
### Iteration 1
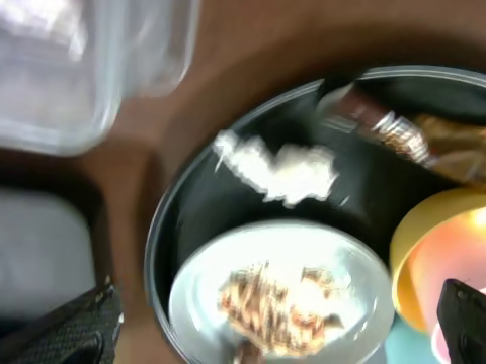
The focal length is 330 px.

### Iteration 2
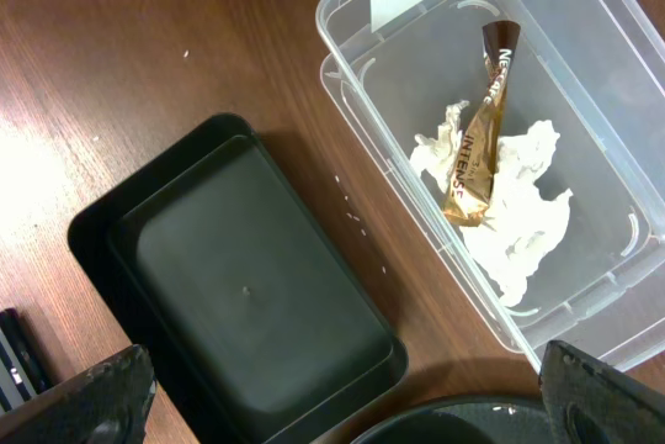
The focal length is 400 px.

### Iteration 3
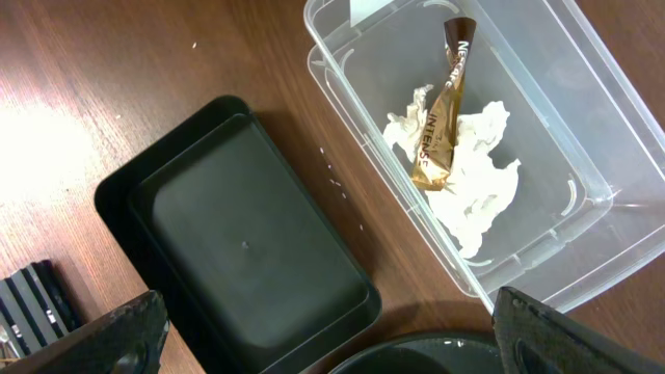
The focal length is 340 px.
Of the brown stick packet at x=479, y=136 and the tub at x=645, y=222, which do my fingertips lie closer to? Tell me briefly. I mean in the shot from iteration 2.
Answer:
The brown stick packet is closer.
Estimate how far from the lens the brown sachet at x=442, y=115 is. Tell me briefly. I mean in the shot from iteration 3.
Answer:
Its depth is about 13 in.
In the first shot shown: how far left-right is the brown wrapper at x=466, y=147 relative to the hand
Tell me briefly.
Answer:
My estimate is 5 in to the right.
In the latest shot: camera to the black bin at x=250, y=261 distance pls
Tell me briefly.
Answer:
That's 15 in.
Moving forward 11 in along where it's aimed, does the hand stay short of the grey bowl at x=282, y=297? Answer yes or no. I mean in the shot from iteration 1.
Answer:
No
